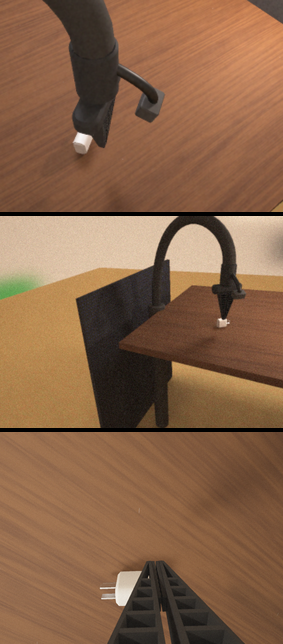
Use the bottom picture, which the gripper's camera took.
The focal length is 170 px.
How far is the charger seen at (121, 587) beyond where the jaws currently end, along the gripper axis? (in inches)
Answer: Around 1.0 in.
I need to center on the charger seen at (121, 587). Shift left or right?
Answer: Left.
